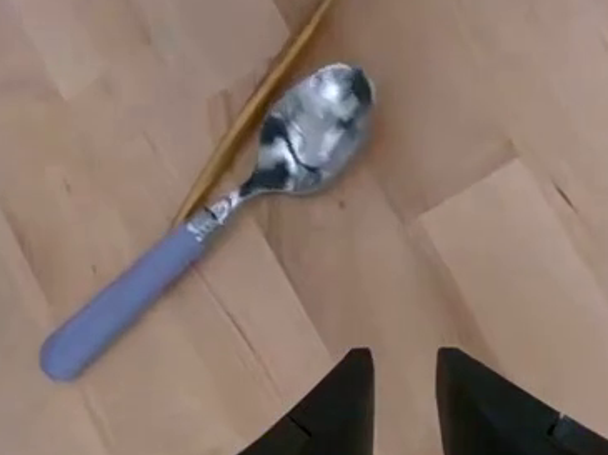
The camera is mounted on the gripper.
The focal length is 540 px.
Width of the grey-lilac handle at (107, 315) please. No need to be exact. Approximately 17mm
